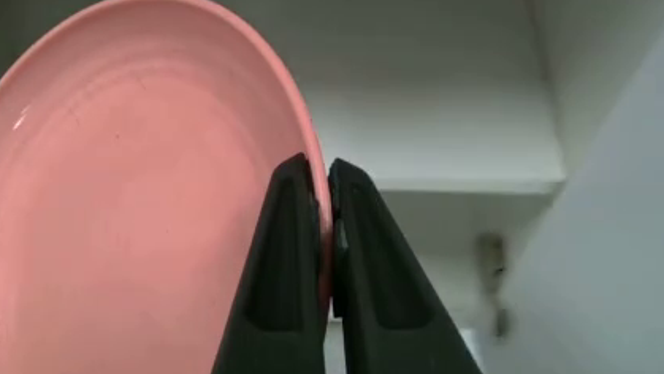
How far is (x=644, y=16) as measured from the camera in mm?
258

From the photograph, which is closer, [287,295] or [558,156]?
[287,295]

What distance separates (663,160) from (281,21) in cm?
30.5

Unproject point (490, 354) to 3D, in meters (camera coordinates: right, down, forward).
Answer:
(0.159, 0.171, 0.535)

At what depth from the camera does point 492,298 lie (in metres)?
0.520

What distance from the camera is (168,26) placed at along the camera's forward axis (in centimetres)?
15.1

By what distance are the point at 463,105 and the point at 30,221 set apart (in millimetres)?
301

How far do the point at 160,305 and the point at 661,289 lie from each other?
0.233 metres

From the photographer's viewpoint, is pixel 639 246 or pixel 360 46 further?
pixel 360 46

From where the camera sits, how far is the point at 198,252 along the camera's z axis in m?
0.146

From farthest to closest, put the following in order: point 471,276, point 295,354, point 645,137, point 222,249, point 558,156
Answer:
point 471,276 > point 558,156 > point 645,137 > point 222,249 > point 295,354

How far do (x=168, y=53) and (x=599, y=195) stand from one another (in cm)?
25.8

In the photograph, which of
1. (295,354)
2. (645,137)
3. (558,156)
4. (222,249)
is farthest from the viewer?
(558,156)

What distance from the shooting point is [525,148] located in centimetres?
36.4

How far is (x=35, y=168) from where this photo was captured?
0.574 feet

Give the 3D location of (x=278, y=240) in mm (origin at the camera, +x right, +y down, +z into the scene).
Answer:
(-10, 10, 94)

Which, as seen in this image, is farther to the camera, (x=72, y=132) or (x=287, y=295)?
(x=72, y=132)

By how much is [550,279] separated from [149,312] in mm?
316

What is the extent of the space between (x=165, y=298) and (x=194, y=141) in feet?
0.157

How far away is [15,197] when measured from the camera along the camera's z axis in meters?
0.175

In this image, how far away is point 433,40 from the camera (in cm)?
41.5

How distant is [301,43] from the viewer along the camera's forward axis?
42.6 centimetres

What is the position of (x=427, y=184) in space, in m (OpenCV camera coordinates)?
(0.065, -0.001, 0.363)
